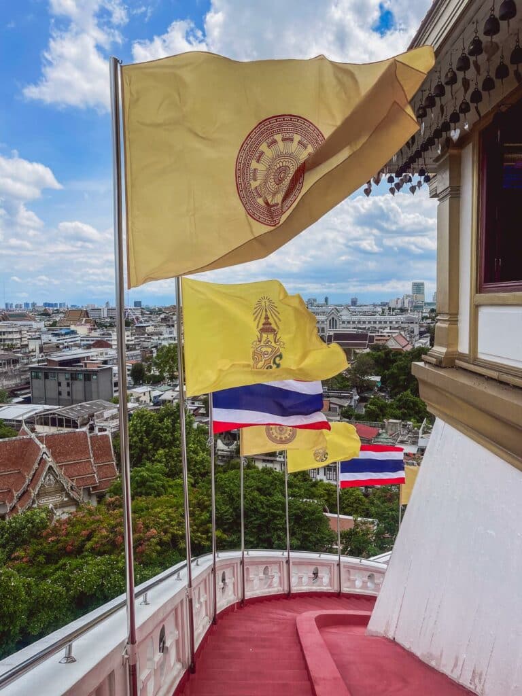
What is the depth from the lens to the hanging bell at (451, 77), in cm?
326.8
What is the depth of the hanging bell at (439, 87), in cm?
335.9
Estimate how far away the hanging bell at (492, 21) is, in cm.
272.3
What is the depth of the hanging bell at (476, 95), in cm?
324.7
